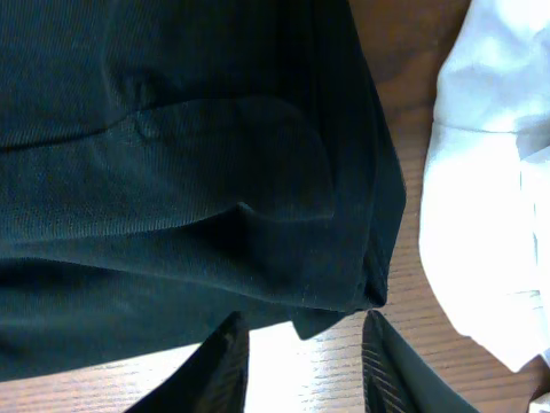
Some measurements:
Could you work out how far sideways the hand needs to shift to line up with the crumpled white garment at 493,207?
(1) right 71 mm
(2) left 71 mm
1

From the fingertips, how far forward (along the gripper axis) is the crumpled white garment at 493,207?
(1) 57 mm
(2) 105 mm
1

